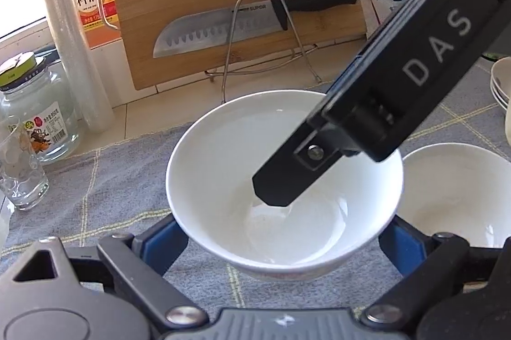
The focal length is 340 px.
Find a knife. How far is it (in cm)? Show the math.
Position in the image: (215, 30)
Edges: (250, 3), (257, 37)
Apparent size = sqrt((257 - 250)^2 + (37 - 3)^2) = 35 px
Physical size ≈ 4.7 cm
Distance = focal length * physical size / apparent size = 340 * 4.7 / 35 = 45.7 cm
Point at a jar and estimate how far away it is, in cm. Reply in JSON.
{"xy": [38, 112], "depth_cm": 35.8}
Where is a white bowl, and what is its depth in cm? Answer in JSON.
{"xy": [215, 175], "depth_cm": 17.5}
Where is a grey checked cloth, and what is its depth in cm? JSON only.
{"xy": [115, 185], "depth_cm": 34.3}
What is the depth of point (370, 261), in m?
0.24
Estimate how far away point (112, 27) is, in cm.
44.2
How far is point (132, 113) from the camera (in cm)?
48.2
